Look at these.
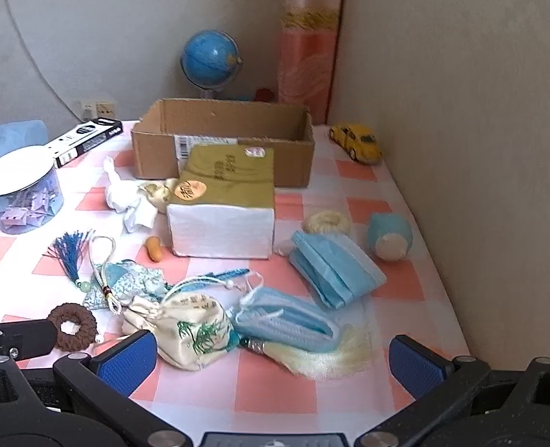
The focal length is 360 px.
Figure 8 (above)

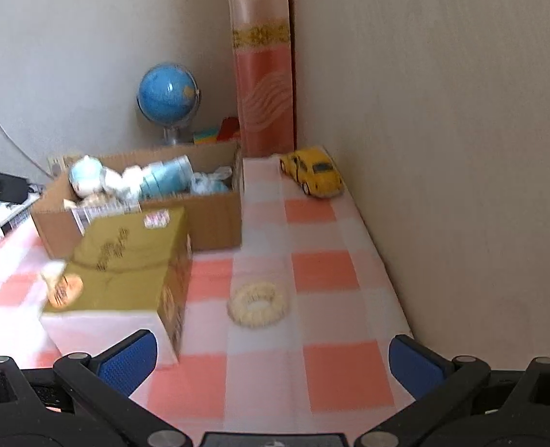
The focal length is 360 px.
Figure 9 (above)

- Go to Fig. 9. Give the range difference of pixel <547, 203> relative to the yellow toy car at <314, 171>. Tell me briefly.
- Roughly -318mm.
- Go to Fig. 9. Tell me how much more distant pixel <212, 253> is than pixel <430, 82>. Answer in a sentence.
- My estimate is 140mm.
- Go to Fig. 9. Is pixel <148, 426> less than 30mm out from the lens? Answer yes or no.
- no
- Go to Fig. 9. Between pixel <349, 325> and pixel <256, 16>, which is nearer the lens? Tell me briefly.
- Pixel <349, 325>, by the look of it.
